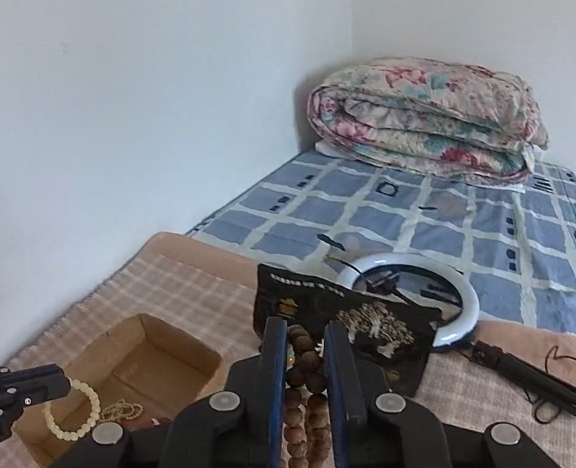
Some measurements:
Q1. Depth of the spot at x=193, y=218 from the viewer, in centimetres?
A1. 87.8 centimetres

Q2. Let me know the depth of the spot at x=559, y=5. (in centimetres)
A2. 96.8 centimetres

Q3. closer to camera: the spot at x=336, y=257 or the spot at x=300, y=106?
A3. The spot at x=336, y=257

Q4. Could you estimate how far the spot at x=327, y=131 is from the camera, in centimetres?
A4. 116.3 centimetres

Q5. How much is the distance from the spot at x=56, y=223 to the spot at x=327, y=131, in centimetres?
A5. 85.4 centimetres

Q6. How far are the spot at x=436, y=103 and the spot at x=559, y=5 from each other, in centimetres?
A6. 79.3 centimetres

